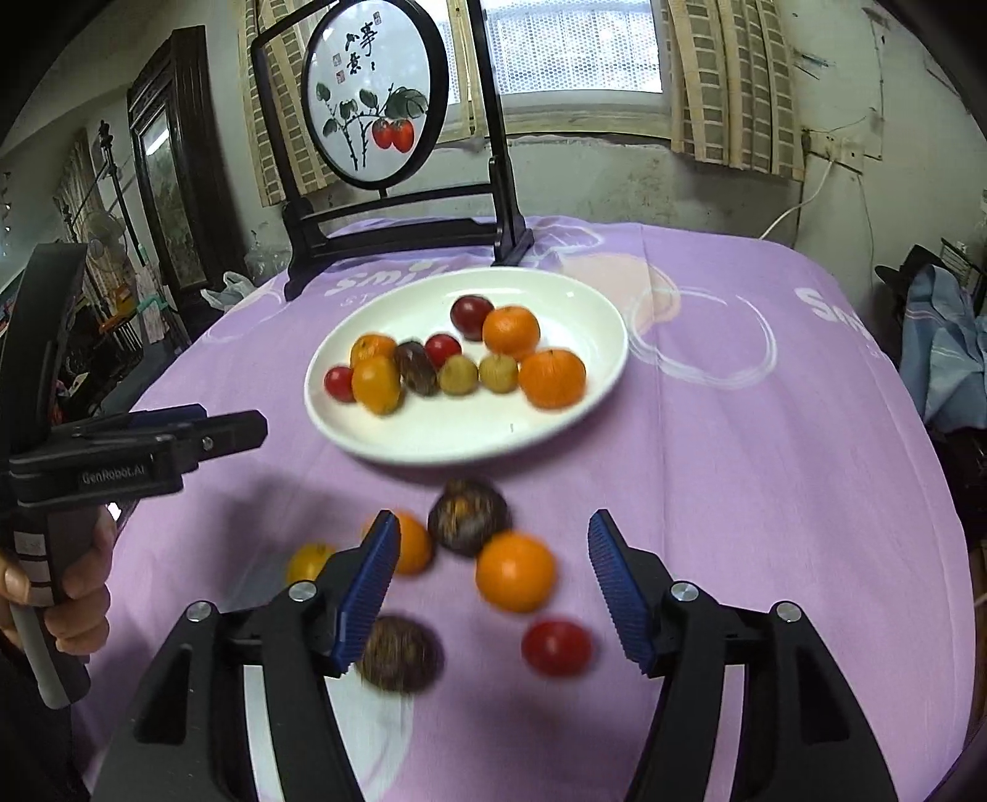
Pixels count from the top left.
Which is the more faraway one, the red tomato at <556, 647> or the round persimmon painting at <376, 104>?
round persimmon painting
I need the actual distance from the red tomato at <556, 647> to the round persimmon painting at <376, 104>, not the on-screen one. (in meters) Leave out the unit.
0.535
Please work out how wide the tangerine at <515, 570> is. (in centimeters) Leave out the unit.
3.7
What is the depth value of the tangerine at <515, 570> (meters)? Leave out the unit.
0.155
